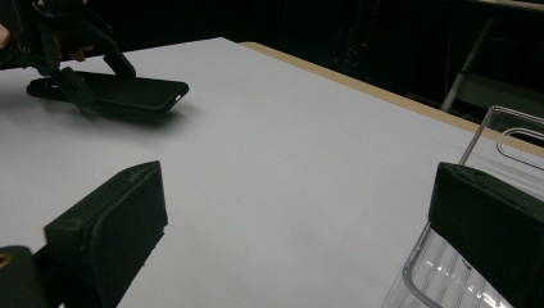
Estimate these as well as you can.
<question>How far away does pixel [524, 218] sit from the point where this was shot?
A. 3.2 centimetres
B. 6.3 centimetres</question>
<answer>B</answer>
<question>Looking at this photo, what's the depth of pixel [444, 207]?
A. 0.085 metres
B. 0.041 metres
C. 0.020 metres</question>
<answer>A</answer>
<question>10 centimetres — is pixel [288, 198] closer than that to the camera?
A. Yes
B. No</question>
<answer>B</answer>
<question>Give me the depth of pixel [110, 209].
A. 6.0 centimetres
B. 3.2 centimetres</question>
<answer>A</answer>
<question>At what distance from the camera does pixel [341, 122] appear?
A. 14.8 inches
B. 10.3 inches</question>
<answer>A</answer>
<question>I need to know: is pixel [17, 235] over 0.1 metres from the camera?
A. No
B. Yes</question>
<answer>B</answer>
